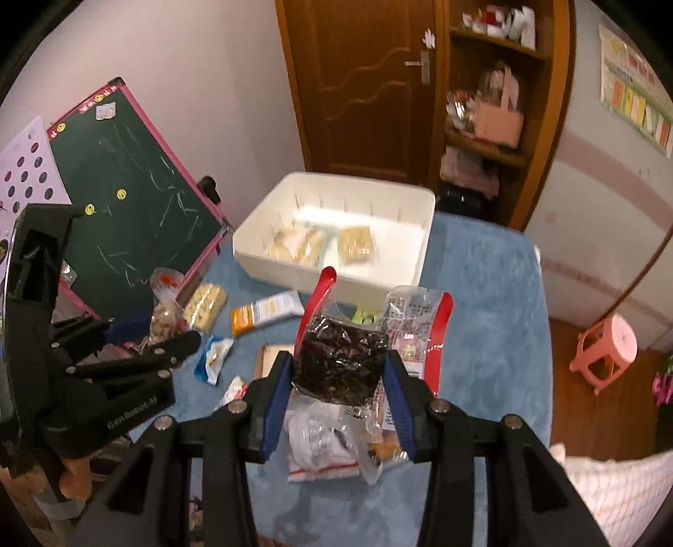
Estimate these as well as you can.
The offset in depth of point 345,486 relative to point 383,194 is -0.228 m.
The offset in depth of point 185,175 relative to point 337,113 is -0.667 m.
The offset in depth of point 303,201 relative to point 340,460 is 0.330 m.
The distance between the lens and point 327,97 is 1.235 m.
